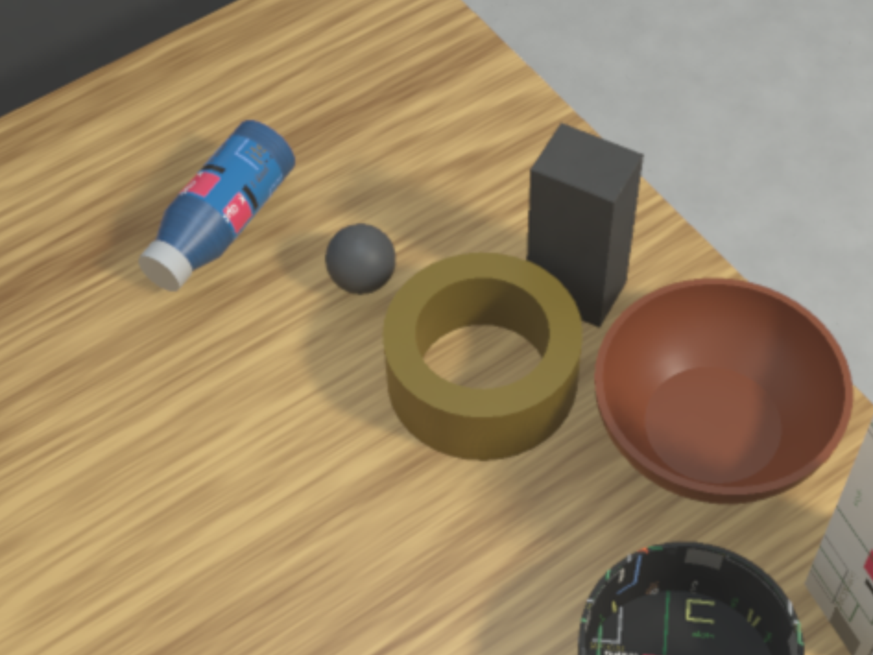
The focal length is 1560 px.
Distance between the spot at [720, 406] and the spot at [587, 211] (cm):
14.3
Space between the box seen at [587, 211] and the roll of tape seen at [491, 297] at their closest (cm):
0.7
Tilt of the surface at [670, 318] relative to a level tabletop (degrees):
63
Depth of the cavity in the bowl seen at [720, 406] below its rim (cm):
4.5
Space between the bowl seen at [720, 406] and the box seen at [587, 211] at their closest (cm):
2.2
